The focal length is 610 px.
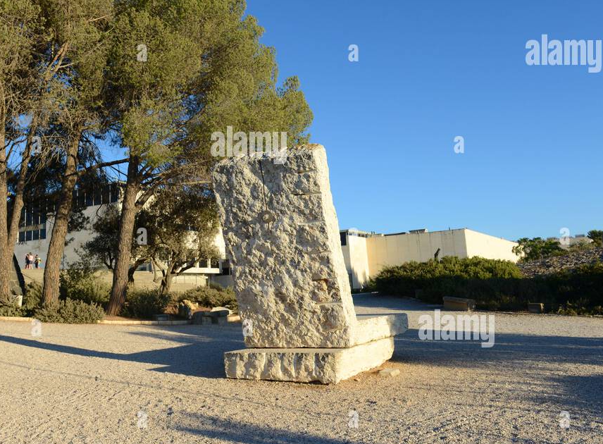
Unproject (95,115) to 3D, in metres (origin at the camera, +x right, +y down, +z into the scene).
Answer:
(-5.36, -2.75, 15.25)

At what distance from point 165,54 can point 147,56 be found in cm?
56

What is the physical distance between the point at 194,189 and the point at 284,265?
11.5m

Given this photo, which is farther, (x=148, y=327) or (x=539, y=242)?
(x=539, y=242)

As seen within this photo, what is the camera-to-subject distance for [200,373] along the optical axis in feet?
23.7

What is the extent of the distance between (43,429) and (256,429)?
1.66 m

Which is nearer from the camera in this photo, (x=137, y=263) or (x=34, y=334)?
(x=34, y=334)

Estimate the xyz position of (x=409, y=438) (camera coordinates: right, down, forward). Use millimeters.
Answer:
(750, 1513, 4478)

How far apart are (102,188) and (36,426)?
13909mm

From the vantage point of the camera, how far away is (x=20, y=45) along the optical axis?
1427 cm

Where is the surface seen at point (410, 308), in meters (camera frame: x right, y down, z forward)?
(3.44, 2.73, 20.05)

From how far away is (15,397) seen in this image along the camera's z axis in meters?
5.87

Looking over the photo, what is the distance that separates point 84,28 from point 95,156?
386cm

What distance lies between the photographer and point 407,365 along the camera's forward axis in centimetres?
770

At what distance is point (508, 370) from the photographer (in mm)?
7172

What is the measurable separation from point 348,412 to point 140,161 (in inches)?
446

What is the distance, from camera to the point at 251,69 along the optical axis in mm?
17305

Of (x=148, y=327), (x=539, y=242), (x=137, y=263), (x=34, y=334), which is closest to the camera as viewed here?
(x=34, y=334)

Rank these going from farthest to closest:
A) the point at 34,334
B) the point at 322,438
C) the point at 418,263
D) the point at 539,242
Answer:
the point at 539,242 → the point at 418,263 → the point at 34,334 → the point at 322,438

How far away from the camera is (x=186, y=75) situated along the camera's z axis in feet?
49.3

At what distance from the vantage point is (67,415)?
16.9ft

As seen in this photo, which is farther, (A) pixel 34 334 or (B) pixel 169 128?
(B) pixel 169 128

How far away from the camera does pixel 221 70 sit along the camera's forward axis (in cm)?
1602
